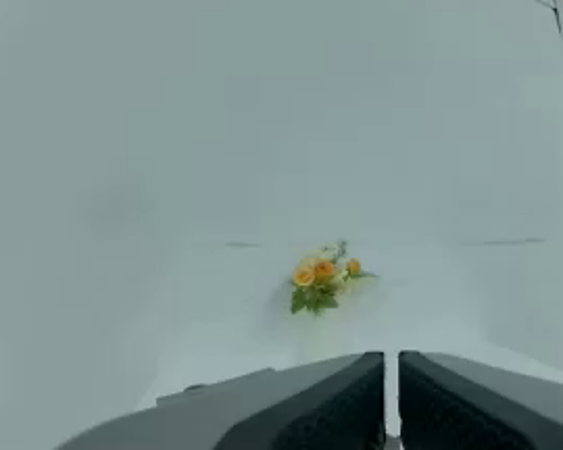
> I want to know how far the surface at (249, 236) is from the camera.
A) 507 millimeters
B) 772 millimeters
B
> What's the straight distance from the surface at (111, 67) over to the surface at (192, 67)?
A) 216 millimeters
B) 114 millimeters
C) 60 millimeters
A
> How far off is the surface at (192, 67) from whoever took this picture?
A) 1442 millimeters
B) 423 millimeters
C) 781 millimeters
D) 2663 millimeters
C
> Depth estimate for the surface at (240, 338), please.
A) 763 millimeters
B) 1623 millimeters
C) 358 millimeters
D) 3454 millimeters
A
